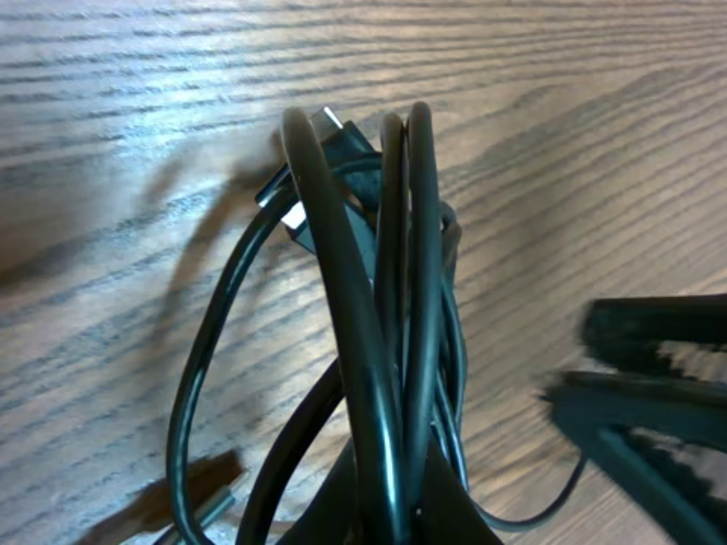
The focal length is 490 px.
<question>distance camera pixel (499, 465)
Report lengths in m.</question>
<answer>about 0.206 m</answer>
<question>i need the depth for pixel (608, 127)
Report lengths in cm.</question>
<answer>about 21.5 cm</answer>
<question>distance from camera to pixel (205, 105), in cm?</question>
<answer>about 13.1 cm</answer>
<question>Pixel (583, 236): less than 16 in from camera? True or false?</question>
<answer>true</answer>
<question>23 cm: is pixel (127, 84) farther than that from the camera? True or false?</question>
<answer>false</answer>
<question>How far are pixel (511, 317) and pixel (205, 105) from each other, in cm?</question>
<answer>about 13.7 cm</answer>
